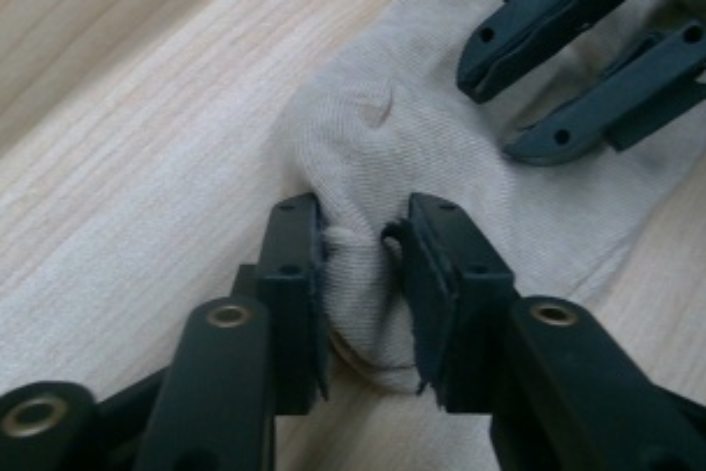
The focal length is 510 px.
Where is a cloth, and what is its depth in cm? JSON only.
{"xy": [384, 135], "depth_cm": 9.5}
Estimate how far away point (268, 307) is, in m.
0.070
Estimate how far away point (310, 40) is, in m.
0.136
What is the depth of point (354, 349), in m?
0.094
